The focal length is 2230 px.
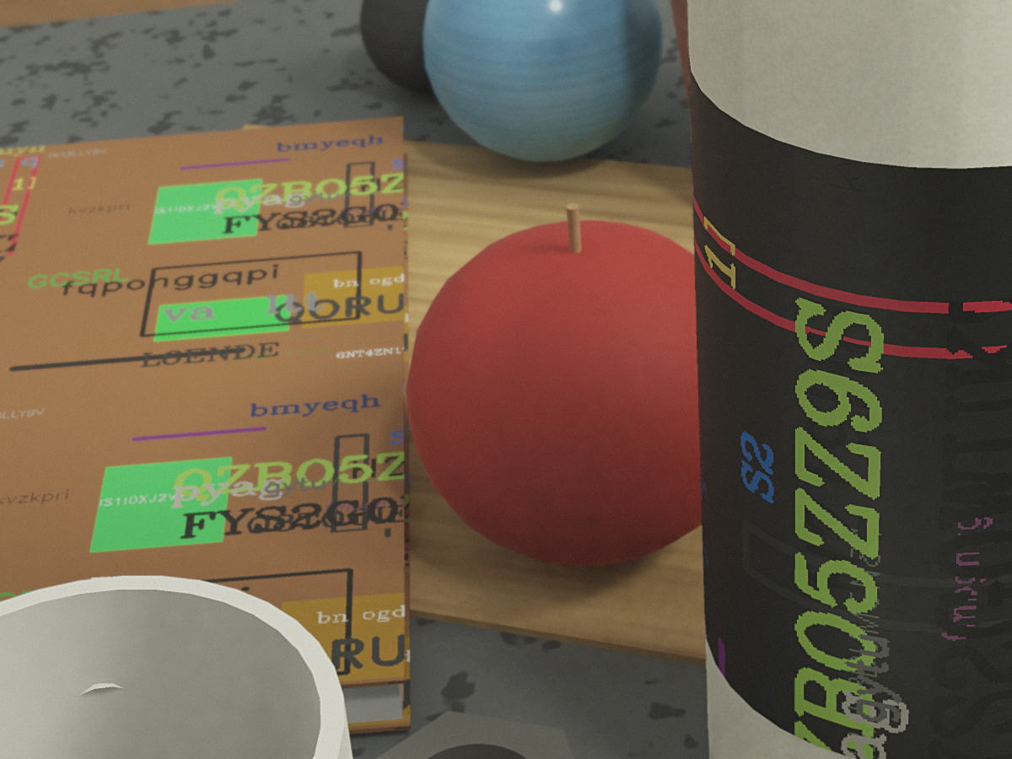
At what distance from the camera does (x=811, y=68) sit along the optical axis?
30.2cm

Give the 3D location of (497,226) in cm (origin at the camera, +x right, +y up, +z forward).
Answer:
(-0.2, 4.1, 60.3)

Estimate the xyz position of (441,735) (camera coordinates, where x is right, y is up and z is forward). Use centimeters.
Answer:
(-1.2, -6.5, 40.8)

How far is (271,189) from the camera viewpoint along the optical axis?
602mm

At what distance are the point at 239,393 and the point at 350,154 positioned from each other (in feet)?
0.39

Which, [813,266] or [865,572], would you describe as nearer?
[813,266]

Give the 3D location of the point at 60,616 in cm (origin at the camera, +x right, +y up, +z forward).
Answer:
(-6.2, -3.3, 31.2)

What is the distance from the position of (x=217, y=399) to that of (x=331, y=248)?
7.1 centimetres

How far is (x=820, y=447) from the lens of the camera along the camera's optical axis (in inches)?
13.18

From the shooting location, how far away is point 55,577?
0.47 meters

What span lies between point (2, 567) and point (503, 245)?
0.12m

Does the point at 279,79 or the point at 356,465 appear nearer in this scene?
the point at 356,465

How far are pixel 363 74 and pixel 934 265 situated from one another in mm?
404

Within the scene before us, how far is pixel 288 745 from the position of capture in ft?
1.03

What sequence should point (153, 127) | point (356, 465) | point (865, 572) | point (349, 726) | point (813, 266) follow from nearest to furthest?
1. point (813, 266)
2. point (865, 572)
3. point (349, 726)
4. point (356, 465)
5. point (153, 127)

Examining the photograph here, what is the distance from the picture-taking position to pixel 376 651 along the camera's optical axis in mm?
438

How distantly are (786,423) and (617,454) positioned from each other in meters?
0.10

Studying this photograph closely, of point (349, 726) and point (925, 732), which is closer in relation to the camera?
point (925, 732)

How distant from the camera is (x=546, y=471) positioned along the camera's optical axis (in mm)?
438

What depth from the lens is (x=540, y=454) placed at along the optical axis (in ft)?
1.43

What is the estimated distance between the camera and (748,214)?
32.4 cm

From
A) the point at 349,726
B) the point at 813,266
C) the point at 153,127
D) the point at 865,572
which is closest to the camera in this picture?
the point at 813,266

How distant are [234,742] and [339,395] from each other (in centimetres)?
19.9
